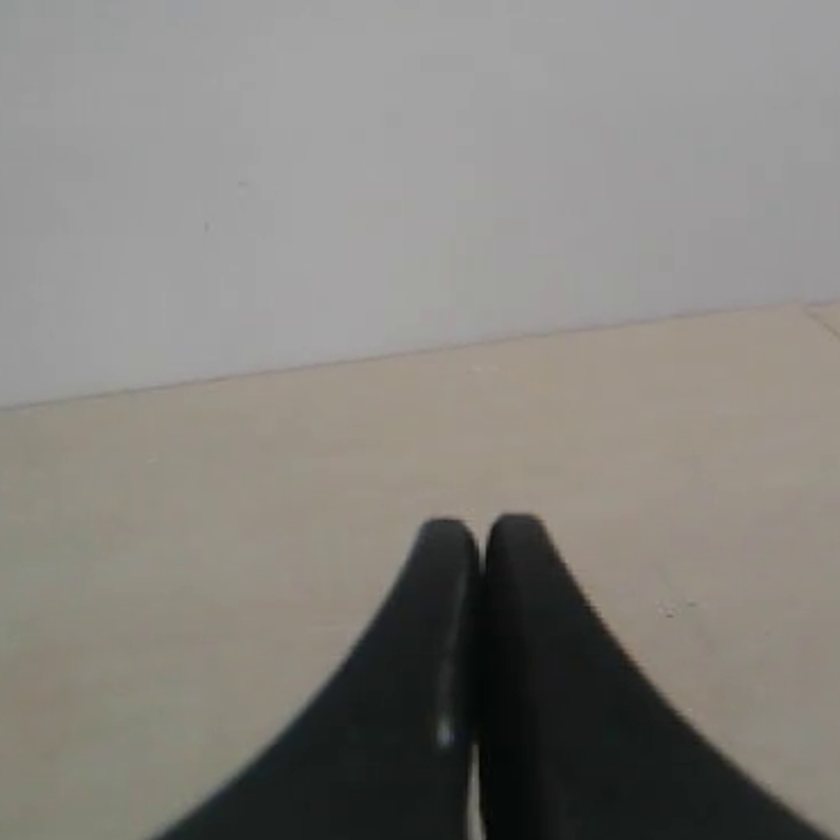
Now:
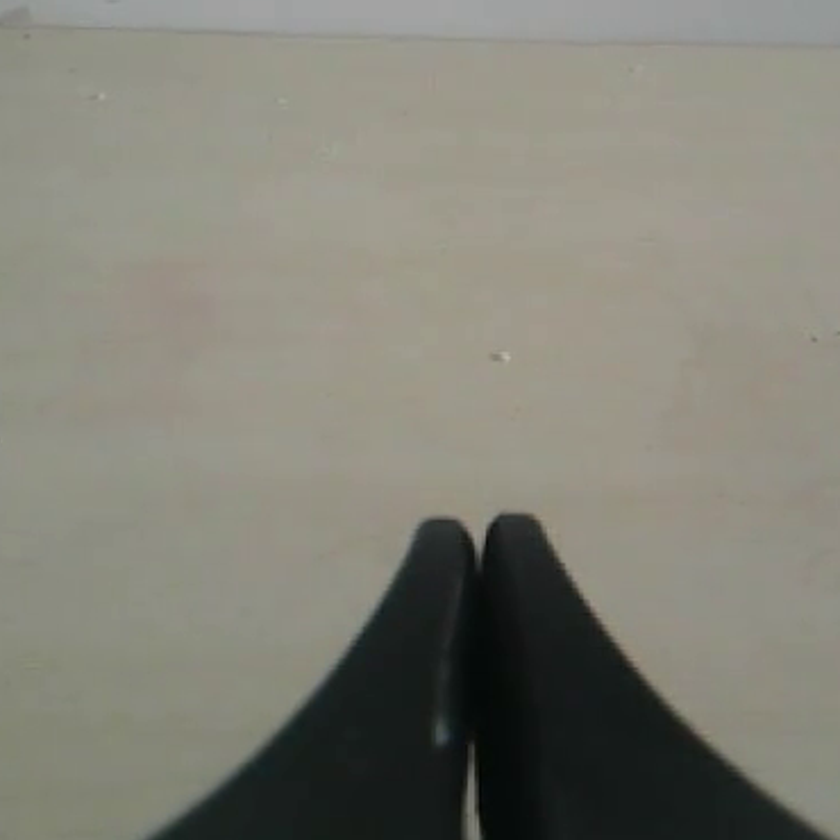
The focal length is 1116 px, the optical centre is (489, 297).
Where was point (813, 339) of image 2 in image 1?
[668, 613]
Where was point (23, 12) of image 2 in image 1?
out of view
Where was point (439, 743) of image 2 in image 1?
on the gripper
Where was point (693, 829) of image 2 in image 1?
on the gripper
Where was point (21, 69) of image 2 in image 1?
out of view
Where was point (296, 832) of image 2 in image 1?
on the gripper
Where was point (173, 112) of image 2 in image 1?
[25, 490]
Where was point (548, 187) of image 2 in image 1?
[402, 502]
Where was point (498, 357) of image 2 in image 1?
hidden
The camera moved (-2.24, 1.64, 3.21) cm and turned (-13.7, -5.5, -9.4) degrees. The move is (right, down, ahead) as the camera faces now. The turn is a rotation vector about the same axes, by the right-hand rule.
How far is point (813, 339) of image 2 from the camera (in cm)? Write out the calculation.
Same point in image 1: (668, 613)
Lens distortion: small
Corrected for the turn = (668, 613) rotated by (13.7, 5.5, 9.4) degrees = (739, 375)
Shift in x = 739 - 813 = -74 px
Pixels from centre = 739 - 489 = 250 px
Depth = (focal length × move right - pixels from centre × move ahead) / shift = (1116 × (-2.24) - 250 × 3.21) / (-74) = (-2499.84 - 802.5) / (-74) = -3302.34 / (-74) = 44.6 cm
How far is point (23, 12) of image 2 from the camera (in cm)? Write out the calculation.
Same point in image 1: out of view, so can't triangulate
Estimated depth ≈ 65.7 cm
